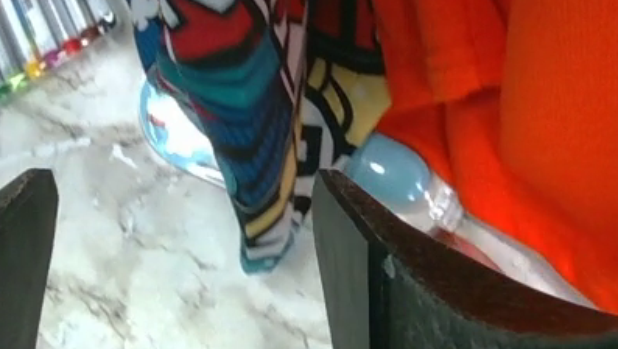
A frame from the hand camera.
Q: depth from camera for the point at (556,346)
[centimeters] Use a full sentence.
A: Seen from the camera, the point at (556,346) lies at a depth of 5.0 centimeters.
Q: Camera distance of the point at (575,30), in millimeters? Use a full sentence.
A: Relative to the camera, the point at (575,30) sits at a depth of 174 millimeters.
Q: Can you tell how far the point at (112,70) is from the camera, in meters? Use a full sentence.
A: The point at (112,70) lies at roughly 0.352 meters from the camera.
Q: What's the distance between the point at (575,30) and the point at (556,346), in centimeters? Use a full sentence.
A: The direct distance between the point at (575,30) and the point at (556,346) works out to 14.2 centimeters.
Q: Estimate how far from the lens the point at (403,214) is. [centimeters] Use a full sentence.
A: The camera is separated from the point at (403,214) by 31.2 centimeters.
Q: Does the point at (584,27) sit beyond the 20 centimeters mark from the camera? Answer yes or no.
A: No
